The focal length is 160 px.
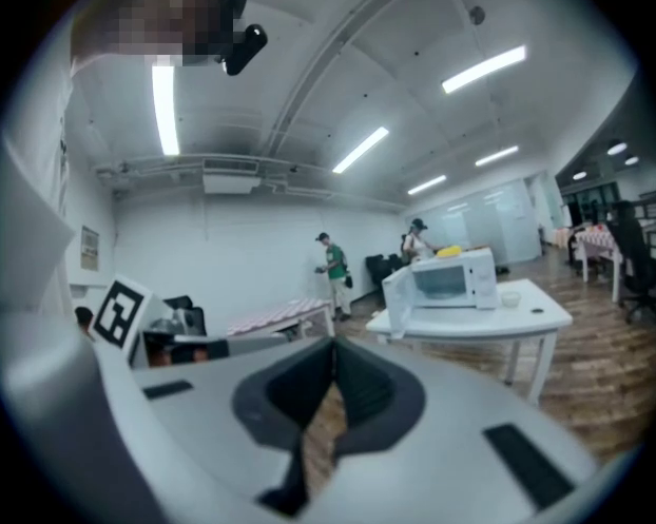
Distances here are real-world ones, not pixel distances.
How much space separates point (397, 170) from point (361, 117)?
2925 mm

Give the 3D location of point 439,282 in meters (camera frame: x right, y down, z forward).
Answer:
(0.736, 0.135, 0.917)

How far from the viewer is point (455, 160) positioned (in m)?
3.887

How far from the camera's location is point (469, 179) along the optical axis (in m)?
3.744

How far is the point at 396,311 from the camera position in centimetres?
57.1

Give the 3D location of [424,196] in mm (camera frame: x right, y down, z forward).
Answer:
(3727, -2535, 5301)

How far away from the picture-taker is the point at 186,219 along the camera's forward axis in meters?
2.334

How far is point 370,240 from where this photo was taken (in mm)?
4923

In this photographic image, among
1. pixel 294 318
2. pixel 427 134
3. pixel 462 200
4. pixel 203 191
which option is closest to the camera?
pixel 294 318

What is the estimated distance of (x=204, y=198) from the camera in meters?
2.540

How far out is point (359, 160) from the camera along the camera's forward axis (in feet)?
12.870

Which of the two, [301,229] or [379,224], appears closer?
[301,229]

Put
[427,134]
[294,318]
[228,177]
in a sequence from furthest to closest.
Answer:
[427,134], [228,177], [294,318]

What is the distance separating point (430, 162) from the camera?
4004 mm

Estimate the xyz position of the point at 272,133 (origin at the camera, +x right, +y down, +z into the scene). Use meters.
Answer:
(-0.904, -2.065, 2.066)

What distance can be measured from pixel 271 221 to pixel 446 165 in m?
5.841

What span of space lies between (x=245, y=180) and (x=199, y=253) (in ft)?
5.052

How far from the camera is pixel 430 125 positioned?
2624 millimetres

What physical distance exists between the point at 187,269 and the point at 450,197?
7.491m

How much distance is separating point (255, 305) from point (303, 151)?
11.164ft

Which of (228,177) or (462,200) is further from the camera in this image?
(462,200)

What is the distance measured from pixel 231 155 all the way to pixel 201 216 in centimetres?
133.2

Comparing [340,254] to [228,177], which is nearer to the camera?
[228,177]
